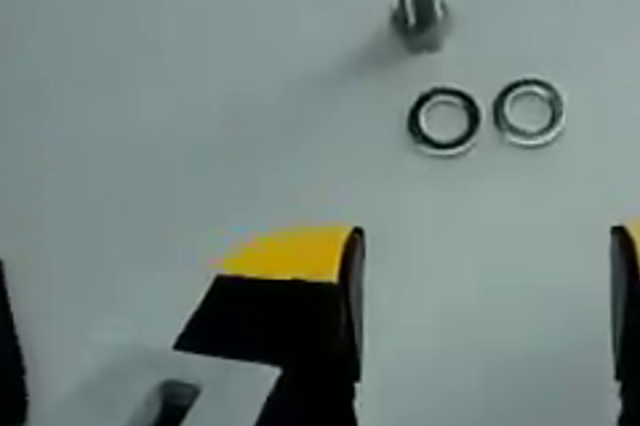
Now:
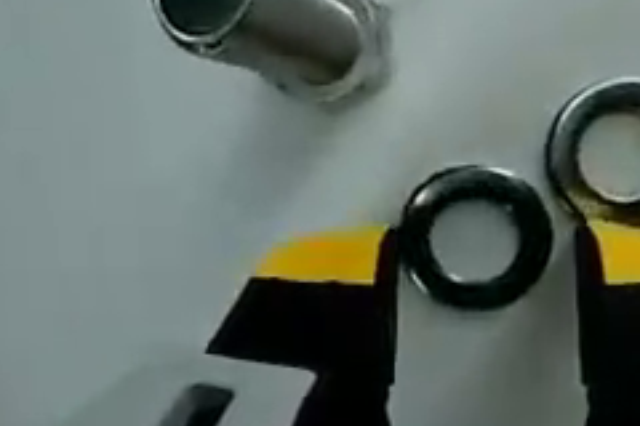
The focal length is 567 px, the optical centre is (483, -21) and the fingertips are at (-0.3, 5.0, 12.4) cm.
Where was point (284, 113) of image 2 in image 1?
[385, 43]
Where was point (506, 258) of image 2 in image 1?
[457, 133]
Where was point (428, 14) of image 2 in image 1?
[468, 29]
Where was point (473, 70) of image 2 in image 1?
[478, 55]
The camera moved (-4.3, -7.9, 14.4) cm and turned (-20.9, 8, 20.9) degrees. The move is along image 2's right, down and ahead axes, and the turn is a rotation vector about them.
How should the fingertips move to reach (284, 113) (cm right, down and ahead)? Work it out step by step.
In image 1: (385, 43)
Lens distortion: noticeable, but triangulation still works here
Corrected for the turn = (385, 43) rotated by (20.9, -8, -20.9) degrees = (292, -116)
Parallax in y = -116 − 113 = -229 px
Pixels from centre = -116 − (-21) = -95 px
Depth = (focal length × move down − pixels from centre × move ahead) / parallax = (567 × (-7.9) − (-95) × 14.4) / (-229) = (-4479.3 − (-1368)) / (-229) = -3111.3 / (-229) = 13.6 cm
Right of the camera ≈ -5.1 cm
Down from the camera ≈ 3.4 cm
From the fingertips = (right, down, depth) − fingertips = (-5.1, 3.4, 13.6) − (-0.3, 5.0, 12.4) = (-4.8, -1.6, 1.2) cm
If I closed now, would that point be between the fingertips? maybe
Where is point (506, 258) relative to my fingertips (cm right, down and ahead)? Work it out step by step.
In image 1: (457, 133)
Lens distortion: noticeable, but triangulation still works here
Corrected for the turn = (457, 133) rotated by (20.9, -8, -20.9) degrees = (398, -59)
Parallax in y = -59 − 258 = -317 px
Pixels from centre = -59 − (-21) = -38 px
Depth = (focal length × move down − pixels from centre × move ahead) / parallax = (567 × (-7.9) − (-38) × 14.4) / (-317) = (-4479.3 − (-547.2)) / (-317) = -3932.1 / (-317) = 12.4 cm
Right of the camera ≈ 0.6 cm
Down from the camera ≈ 6.7 cm
From the fingertips = (right, down, depth) − fingertips = (0.6, 6.7, 12.4) − (-0.3, 5.0, 12.4) = (0.9, 1.7, 0.0) cm
If I closed now, would that point be between the fingertips? maybe
